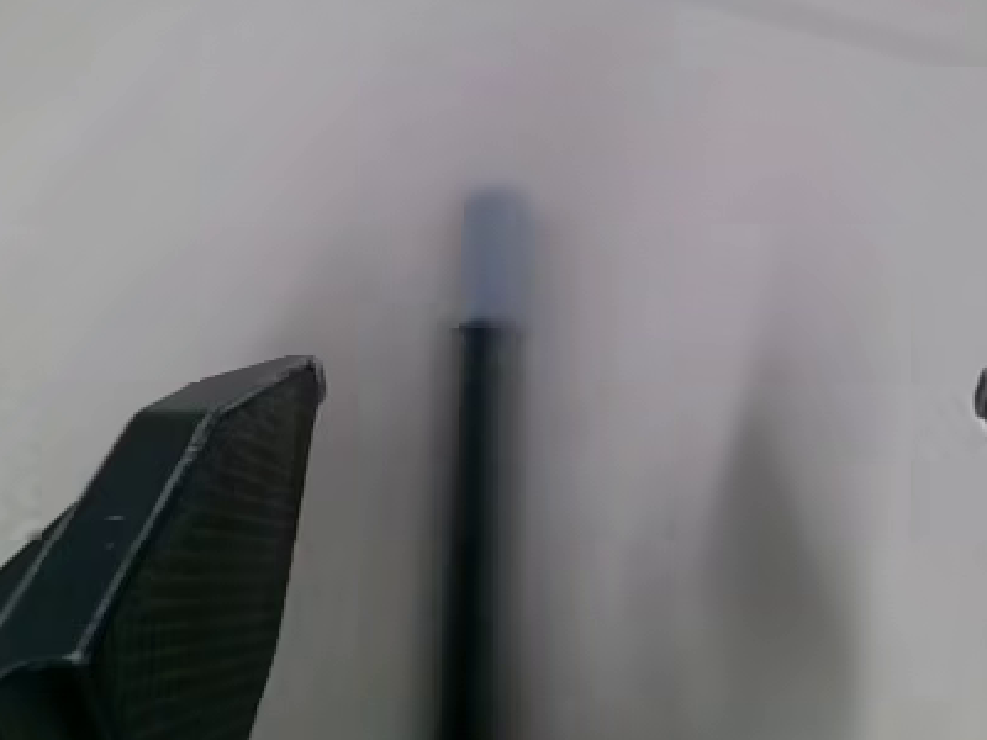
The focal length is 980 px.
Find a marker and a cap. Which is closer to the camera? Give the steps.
Marker: pixel (465, 590), depth ≈ 12.3 cm
Cap: pixel (494, 252), depth ≈ 15.4 cm
Comparison: 12.3 < 15.4
Answer: marker
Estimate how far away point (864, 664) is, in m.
0.13
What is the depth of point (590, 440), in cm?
14.0
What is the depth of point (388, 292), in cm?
14.6
